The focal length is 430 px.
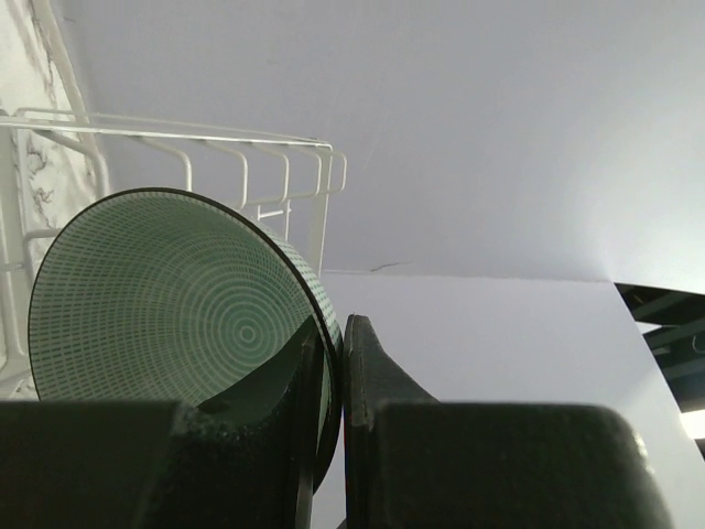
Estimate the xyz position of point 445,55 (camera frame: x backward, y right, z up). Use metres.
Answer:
(-0.414, 0.086, 0.207)

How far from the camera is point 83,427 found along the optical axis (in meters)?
0.033

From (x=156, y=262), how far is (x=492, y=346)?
68.7 centimetres

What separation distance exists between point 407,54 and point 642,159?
382 mm

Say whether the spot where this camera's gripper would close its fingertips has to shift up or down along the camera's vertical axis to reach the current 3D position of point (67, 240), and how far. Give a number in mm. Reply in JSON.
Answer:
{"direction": "up", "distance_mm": 28}

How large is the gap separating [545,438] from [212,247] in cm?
14.6

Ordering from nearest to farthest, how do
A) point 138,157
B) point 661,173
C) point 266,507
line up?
1. point 266,507
2. point 138,157
3. point 661,173

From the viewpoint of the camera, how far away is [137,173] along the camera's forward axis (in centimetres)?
50.1

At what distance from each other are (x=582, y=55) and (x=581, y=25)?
0.036 m

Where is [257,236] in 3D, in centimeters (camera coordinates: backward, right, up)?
(-12.8, -2.9, 1.0)

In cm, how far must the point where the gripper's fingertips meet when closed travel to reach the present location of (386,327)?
58.4

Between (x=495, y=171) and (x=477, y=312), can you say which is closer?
(x=495, y=171)

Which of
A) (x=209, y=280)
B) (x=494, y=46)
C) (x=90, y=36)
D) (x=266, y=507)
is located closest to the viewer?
(x=266, y=507)

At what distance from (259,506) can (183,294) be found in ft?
0.440

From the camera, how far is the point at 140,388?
0.169 m

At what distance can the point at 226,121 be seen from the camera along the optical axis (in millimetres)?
454

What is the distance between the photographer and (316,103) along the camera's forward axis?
17.56 inches

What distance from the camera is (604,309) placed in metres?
0.869

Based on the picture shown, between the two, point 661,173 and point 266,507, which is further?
point 661,173

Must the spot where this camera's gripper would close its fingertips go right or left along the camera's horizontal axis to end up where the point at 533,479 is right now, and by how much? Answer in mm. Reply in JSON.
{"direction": "right", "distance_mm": 20}

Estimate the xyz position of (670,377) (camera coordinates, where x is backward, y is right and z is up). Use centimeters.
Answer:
(-195.2, 143.5, -48.9)

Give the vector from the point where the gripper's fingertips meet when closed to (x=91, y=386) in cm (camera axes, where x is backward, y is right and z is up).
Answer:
(-0.9, -9.1, -2.5)

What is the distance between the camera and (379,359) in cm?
10.1

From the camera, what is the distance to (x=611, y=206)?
67.5 cm

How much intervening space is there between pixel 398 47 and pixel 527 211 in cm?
36.1

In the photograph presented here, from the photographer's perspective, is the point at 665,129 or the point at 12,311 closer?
the point at 12,311

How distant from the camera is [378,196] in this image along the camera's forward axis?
0.594 m
